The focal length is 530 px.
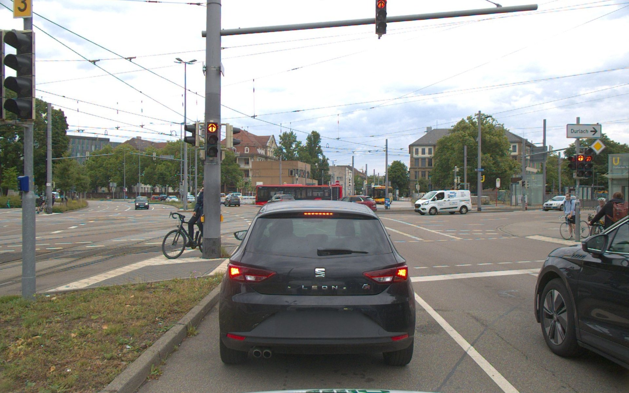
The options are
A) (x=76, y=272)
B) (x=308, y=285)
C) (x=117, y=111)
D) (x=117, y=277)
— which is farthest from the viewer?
(x=117, y=111)

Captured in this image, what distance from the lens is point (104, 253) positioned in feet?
49.4

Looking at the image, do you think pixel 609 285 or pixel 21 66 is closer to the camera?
pixel 609 285

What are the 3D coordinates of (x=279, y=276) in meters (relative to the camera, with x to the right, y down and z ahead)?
(-0.31, 0.62, 4.13)

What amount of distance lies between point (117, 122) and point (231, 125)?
22189 millimetres

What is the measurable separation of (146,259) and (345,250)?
32.3ft

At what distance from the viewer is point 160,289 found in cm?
826

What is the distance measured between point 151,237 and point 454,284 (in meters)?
14.5

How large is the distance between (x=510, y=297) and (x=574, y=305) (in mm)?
3437

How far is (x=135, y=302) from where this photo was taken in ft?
23.2

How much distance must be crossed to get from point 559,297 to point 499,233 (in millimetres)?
19390

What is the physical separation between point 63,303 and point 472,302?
227 inches

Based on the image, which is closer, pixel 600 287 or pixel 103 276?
pixel 600 287

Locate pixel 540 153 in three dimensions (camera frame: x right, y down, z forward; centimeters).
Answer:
(2190, -376, 5258)

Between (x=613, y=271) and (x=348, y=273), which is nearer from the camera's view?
(x=348, y=273)

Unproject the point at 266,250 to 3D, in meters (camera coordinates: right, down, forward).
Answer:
(-0.44, 0.45, 4.39)

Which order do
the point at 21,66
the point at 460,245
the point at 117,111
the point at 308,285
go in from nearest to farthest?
the point at 308,285 → the point at 21,66 → the point at 460,245 → the point at 117,111

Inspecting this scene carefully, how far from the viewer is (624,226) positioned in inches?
178

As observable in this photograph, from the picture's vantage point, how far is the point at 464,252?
1572cm

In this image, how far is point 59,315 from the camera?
6.42m

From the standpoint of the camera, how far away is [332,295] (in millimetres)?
4129

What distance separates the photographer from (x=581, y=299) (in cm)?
480

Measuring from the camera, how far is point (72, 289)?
8.64 meters
